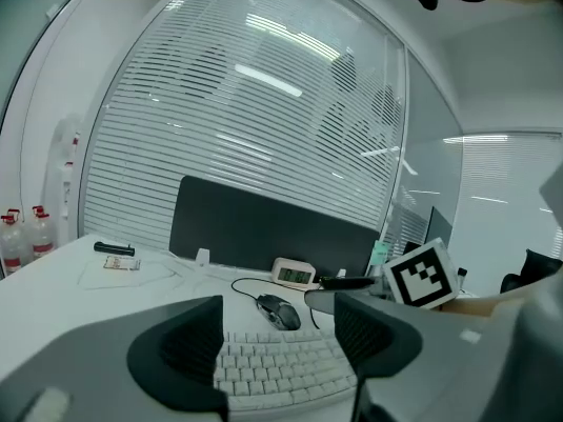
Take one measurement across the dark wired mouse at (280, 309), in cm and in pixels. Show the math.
True size ≈ 5.7 cm
Endpoints: (269, 320), (289, 302)
Size in pixels = √((289 − 269)² + (320 − 302)²) = 27 px
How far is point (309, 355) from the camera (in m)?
0.215
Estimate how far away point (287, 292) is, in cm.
45.7
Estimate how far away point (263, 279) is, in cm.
48.9
